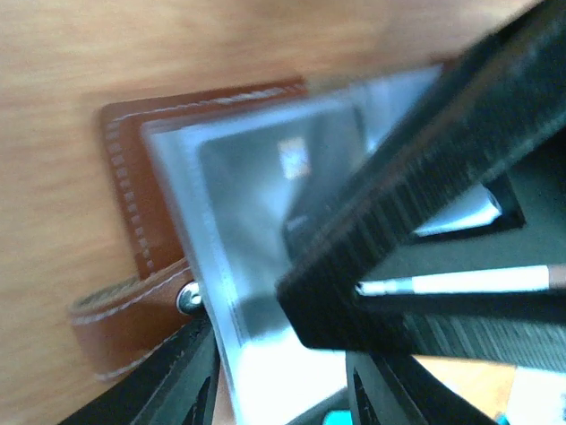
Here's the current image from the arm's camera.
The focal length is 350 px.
Operator: Tell me: the spot at [434, 75] or the spot at [467, 261], which is nearer the camera?
Robot: the spot at [467, 261]
Operator: Give me the depth of the spot at [495, 52].
Robot: 85 millimetres
Operator: Distance of the spot at [155, 114] from camera < 60 millimetres? Write 1 for yes and 0 for no.
Robot: 0
Operator: How distant is the spot at [495, 52] from the spot at [467, 261]?
Robot: 54 millimetres
Operator: What distance is the spot at [279, 355] from the camera at?
Robot: 107 millimetres
Operator: Is it the spot at [198, 48] or the spot at [331, 265] that's farther from the camera?
Robot: the spot at [198, 48]
Operator: Let me check the distance from the spot at [279, 355] to the spot at [434, 75].
Robot: 113 millimetres
Operator: Estimate, in the real 3D scene, the distance from the spot at [198, 48] to the spot at [155, 114].
Robot: 20 millimetres
